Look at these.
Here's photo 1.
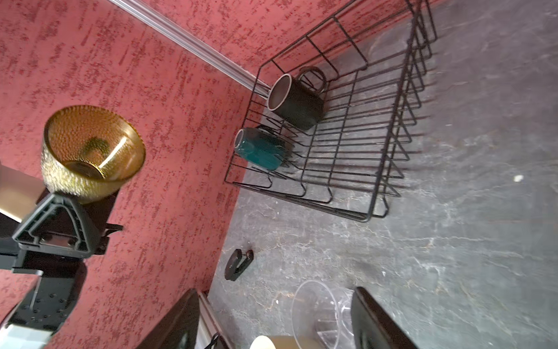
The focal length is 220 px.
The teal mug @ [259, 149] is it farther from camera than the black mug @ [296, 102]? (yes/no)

Yes

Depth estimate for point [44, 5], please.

535 mm

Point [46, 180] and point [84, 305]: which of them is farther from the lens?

Point [84, 305]

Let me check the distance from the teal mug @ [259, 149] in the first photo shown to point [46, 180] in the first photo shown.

385 mm

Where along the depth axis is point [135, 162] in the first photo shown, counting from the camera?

214 mm

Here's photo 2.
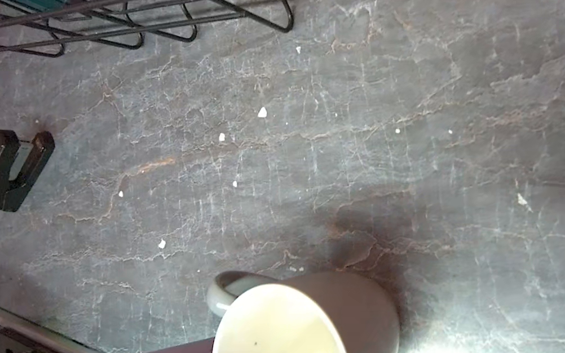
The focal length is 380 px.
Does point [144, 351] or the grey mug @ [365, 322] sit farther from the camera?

Point [144, 351]

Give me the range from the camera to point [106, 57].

485 mm

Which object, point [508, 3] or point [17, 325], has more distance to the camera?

Point [17, 325]

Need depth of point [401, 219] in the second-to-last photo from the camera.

331 mm

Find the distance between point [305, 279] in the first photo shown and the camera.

436 mm

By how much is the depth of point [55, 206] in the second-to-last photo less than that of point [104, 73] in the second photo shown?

289 mm

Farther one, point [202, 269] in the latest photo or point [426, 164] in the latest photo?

Point [202, 269] in the latest photo

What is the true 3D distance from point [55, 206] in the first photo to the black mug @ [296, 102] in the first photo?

395 mm

